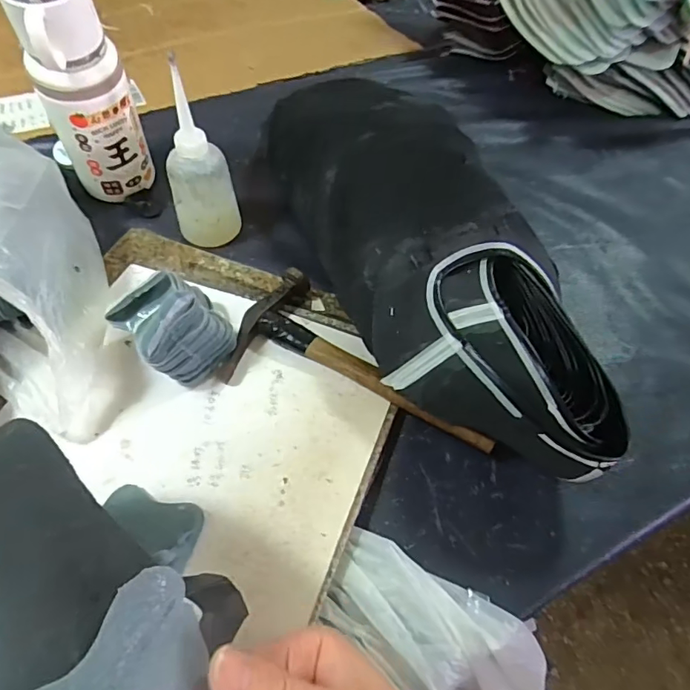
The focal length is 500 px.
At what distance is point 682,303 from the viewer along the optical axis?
0.525 metres

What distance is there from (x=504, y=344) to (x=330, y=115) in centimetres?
29.8

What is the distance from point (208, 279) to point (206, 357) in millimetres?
116

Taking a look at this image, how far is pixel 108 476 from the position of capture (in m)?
0.375

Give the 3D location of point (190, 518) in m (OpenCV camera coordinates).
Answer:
(-0.107, 0.119, 0.346)

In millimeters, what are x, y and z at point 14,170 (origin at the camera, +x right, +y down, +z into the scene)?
(-276, -146, 420)

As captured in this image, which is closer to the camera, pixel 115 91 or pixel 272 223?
pixel 115 91

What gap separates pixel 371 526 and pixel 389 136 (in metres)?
0.340

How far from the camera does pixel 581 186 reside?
1.988 feet

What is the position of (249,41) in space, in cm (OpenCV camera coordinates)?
(-15.4, -48.9, 81.2)

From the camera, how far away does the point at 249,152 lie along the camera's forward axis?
2.029ft

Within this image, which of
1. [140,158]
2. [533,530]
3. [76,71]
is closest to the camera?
[533,530]

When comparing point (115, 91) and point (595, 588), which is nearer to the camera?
point (115, 91)

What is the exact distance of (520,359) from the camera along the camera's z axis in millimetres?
360

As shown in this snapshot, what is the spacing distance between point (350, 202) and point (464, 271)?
11.3 centimetres

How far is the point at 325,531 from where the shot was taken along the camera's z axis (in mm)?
360

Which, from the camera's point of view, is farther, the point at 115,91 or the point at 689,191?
the point at 689,191

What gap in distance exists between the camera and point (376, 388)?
1.374 ft

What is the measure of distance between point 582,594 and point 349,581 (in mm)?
895

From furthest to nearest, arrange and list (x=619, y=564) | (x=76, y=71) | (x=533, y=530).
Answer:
(x=619, y=564) > (x=76, y=71) > (x=533, y=530)

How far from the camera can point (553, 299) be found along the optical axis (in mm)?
398

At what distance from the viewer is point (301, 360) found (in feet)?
1.453
